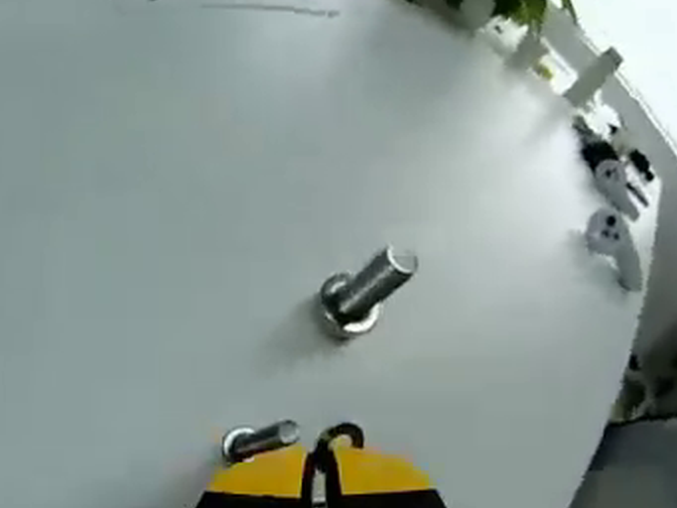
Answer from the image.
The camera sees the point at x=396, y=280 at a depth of 7.9 in.
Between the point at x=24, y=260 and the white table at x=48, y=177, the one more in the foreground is the point at x=24, y=260.
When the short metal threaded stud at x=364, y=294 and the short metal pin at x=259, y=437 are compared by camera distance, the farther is the short metal threaded stud.
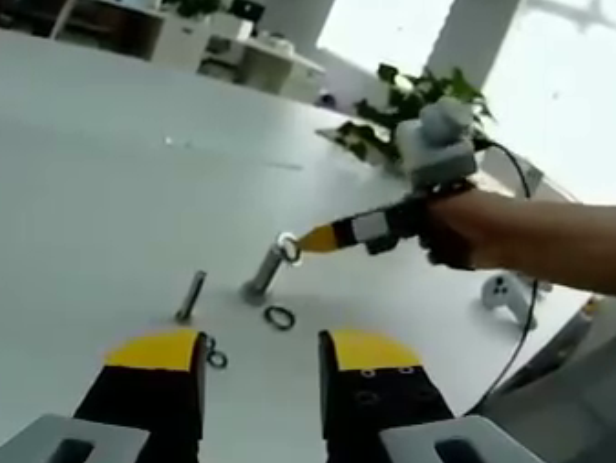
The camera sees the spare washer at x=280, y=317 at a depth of 15.9 in.
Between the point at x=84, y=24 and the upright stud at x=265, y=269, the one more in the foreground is the upright stud at x=265, y=269.
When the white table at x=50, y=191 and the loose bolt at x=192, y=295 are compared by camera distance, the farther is the white table.
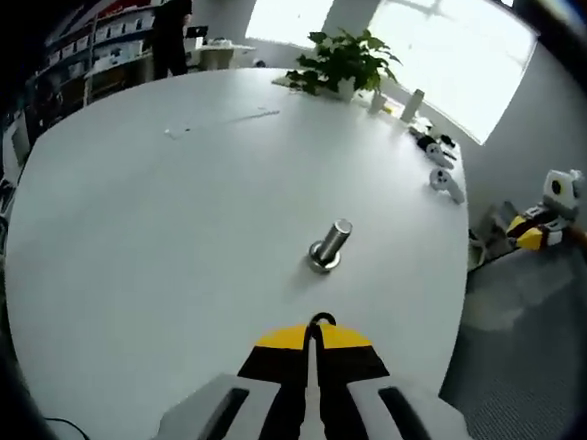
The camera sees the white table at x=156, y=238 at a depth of 8.2 in.
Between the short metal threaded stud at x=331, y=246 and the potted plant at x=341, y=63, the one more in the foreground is the short metal threaded stud.
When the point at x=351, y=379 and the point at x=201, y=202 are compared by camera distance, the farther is the point at x=201, y=202.
